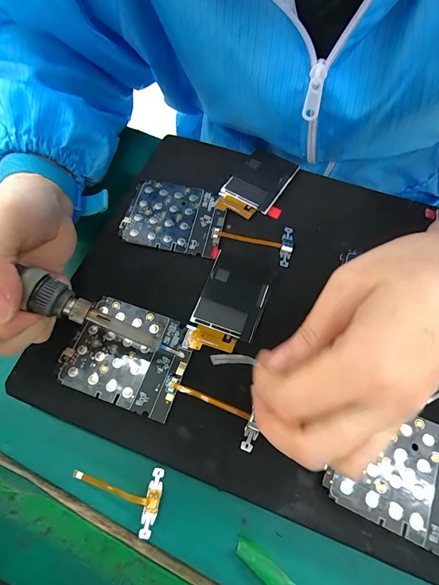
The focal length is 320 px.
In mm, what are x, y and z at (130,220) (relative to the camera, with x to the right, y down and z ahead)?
(-69, -56, 248)

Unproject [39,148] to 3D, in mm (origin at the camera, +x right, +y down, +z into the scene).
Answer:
(-124, -99, 219)

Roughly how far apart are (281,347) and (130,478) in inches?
5.04

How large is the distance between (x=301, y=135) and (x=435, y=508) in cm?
25.6

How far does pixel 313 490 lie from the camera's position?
0.576ft

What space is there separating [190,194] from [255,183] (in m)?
0.055

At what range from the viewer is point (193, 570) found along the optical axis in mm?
174

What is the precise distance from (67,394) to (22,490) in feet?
0.182

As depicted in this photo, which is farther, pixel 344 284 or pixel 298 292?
pixel 298 292

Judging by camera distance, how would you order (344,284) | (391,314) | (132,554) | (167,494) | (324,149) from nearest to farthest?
(391,314)
(344,284)
(132,554)
(167,494)
(324,149)

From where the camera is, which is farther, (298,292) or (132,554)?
(298,292)

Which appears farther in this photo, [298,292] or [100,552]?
[298,292]

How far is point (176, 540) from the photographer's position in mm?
185

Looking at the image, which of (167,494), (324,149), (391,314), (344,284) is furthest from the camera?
(324,149)

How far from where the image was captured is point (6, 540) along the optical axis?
172 millimetres

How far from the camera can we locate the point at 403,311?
0.410 feet

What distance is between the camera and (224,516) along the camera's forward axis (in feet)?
0.632

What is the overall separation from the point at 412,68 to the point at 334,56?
0.045 meters

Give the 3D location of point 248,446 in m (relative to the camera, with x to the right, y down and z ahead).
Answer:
(0.017, 0.089, 0.184)

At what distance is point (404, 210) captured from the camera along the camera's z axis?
0.260 meters

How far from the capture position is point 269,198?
10.15 inches

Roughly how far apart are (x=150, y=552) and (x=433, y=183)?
0.433 metres

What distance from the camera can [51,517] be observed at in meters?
0.176
